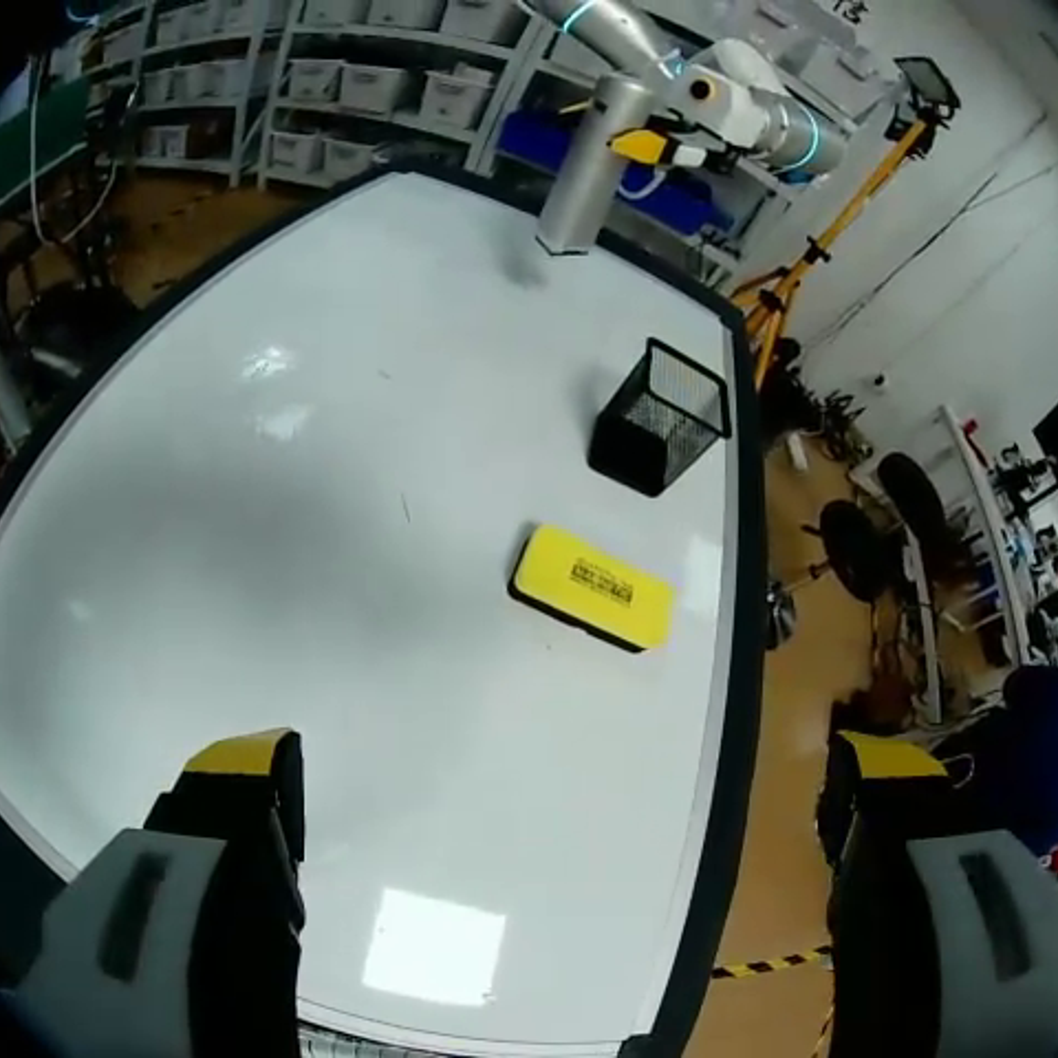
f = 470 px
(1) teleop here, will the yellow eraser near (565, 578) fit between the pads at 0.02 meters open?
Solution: nope
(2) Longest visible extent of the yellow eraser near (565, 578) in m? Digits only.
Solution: 0.114
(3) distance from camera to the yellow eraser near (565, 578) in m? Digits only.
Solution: 0.302
